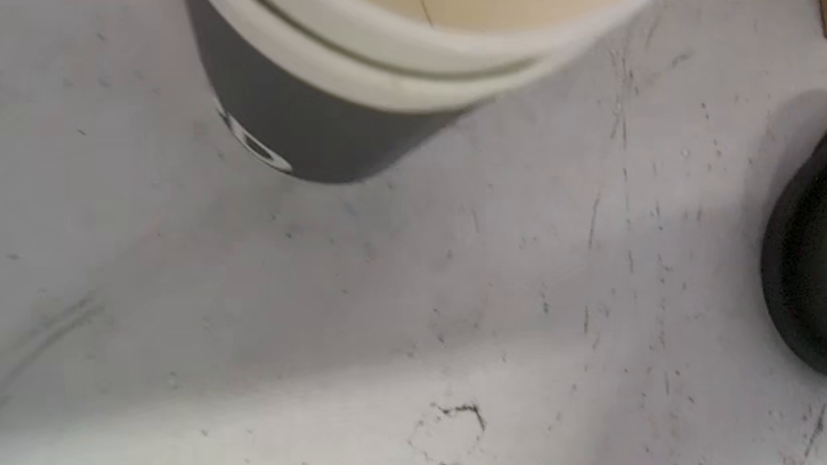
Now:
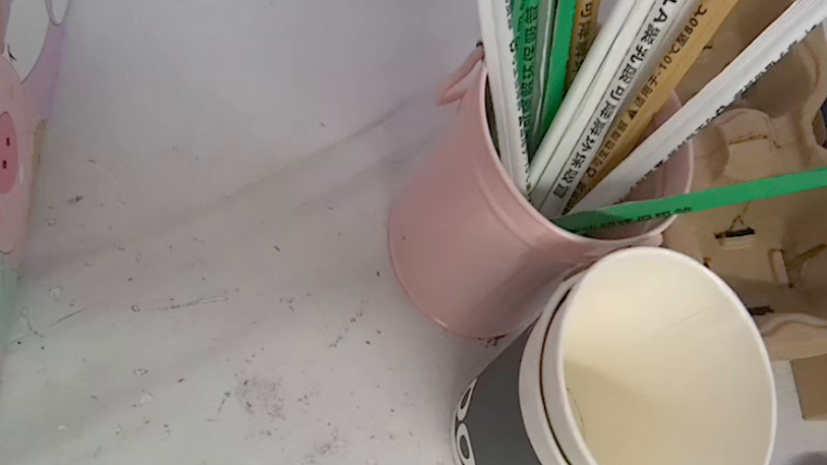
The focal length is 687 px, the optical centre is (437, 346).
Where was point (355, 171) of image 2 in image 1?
out of view
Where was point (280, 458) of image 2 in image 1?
out of view
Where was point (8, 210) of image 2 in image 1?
out of view
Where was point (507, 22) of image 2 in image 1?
out of view
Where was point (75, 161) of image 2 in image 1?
out of view
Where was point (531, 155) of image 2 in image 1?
out of view
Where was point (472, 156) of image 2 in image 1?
out of view
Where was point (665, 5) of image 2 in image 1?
out of view
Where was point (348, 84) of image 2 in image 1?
out of view
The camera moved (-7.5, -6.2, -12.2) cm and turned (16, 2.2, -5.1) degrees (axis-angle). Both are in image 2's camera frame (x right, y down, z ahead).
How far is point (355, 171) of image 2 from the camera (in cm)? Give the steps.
Match in image 1: out of view, so can't triangulate
Depth ≈ 34.9 cm
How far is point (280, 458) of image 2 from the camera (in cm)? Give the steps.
Match in image 1: out of view, so can't triangulate
Depth ≈ 30.1 cm
